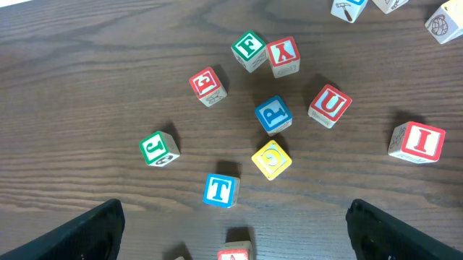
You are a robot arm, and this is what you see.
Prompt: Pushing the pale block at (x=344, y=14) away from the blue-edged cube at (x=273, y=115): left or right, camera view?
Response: right

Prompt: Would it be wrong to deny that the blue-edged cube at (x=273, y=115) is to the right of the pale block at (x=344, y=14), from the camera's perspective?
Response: no

